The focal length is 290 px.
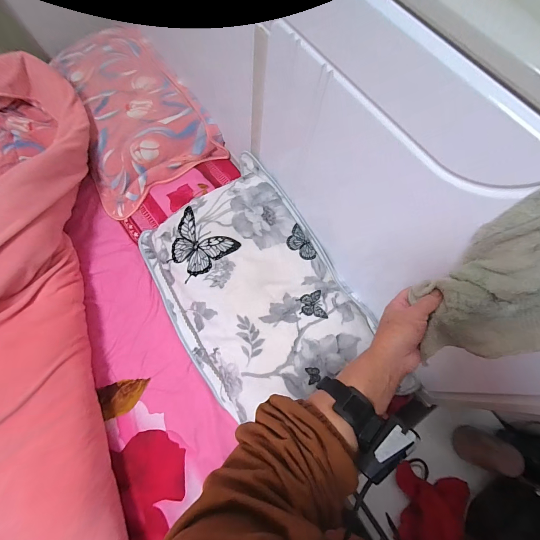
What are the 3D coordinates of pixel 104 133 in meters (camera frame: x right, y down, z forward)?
(-0.490, -0.405, 0.851)

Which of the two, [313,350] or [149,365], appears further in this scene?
[149,365]

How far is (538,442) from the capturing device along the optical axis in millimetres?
601

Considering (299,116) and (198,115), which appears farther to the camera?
(198,115)

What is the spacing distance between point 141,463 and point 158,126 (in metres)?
0.875

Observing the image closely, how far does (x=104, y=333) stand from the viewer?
744 millimetres

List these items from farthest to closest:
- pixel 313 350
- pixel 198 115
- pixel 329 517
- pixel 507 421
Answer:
1. pixel 198 115
2. pixel 507 421
3. pixel 313 350
4. pixel 329 517

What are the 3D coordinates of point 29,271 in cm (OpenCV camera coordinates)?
(-57.6, 0.3, 68.6)

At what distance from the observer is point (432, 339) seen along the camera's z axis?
38.5 centimetres

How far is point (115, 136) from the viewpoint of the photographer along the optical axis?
0.856 meters

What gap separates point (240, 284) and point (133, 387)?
368 mm

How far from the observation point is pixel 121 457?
65.1 cm

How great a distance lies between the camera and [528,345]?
0.345 meters

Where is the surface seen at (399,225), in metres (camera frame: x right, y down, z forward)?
(0.310, -0.108, 0.687)

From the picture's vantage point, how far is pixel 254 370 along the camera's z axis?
62.1cm

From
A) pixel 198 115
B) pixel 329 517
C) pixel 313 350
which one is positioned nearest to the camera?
pixel 329 517

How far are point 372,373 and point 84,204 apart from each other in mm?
894

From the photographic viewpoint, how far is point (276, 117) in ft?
2.170

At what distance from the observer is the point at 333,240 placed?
0.728 m

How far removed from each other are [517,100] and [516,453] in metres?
0.667

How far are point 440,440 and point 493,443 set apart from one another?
148 millimetres

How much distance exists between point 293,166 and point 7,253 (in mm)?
706
